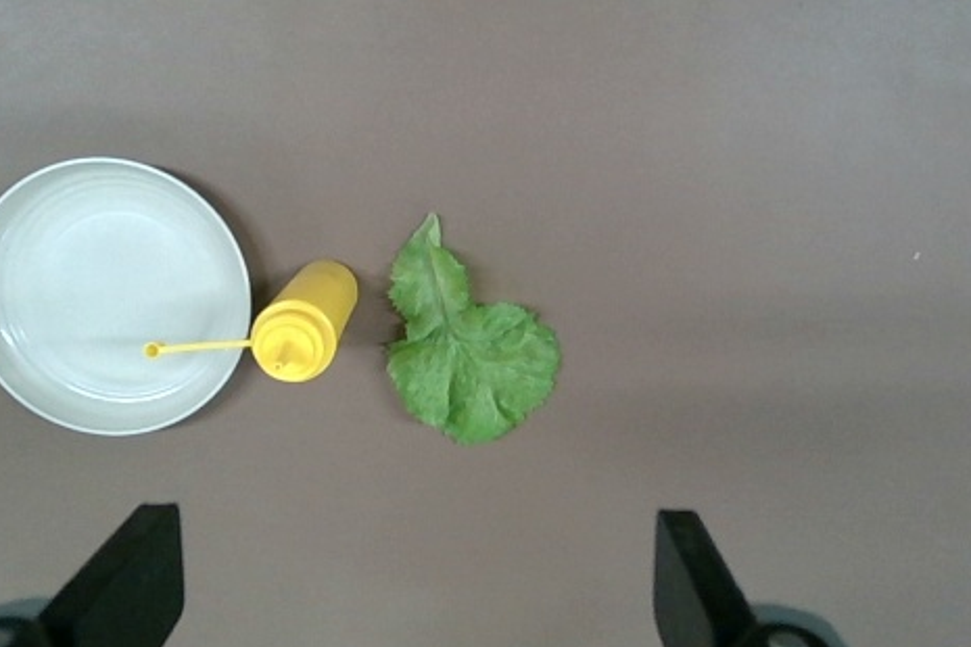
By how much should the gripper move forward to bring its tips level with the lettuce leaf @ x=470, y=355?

Looks like 41.9 cm.

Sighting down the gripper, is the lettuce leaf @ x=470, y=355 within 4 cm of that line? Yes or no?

No

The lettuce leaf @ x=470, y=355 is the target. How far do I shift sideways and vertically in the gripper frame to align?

Shift 0.9 cm right and 7.7 cm down.

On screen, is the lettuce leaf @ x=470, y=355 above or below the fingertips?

The lettuce leaf @ x=470, y=355 appears above the fingertips in the shot.

